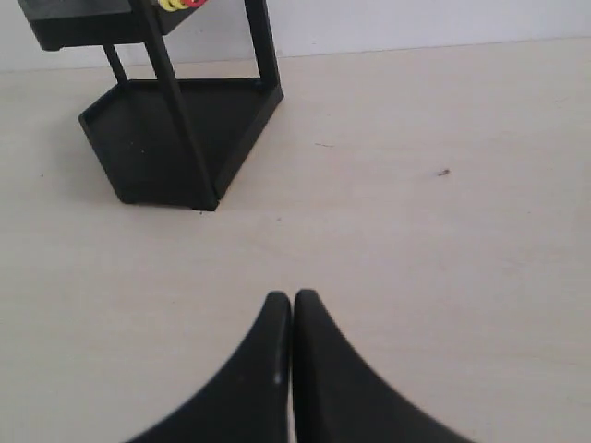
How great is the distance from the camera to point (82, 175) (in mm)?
508

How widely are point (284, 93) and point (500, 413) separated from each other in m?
0.448

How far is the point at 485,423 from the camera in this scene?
0.244m

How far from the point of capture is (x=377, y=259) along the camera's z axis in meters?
0.345

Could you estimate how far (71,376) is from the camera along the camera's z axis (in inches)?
12.10

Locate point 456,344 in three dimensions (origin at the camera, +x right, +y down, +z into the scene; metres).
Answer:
(0.100, 0.087, 0.281)

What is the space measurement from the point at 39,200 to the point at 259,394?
48.7 cm

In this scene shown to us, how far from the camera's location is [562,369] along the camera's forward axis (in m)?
0.259

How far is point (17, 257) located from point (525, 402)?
1.357 feet

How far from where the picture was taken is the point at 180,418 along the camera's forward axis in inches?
2.53

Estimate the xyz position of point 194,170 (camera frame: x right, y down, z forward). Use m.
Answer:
(-0.087, -0.028, 0.398)

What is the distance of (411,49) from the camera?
0.639 metres

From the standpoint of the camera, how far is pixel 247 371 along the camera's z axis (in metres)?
0.079

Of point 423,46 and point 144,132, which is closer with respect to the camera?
point 144,132

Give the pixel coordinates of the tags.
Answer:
(179, 5)

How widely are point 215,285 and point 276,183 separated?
131 mm

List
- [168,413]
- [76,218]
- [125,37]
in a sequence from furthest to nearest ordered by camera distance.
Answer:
[76,218]
[125,37]
[168,413]

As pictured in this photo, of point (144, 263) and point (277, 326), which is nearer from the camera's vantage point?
point (277, 326)
